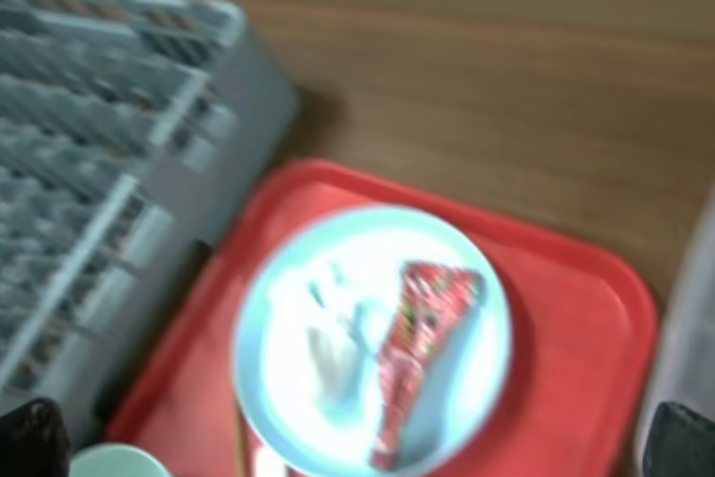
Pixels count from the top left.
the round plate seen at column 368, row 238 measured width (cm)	18.3
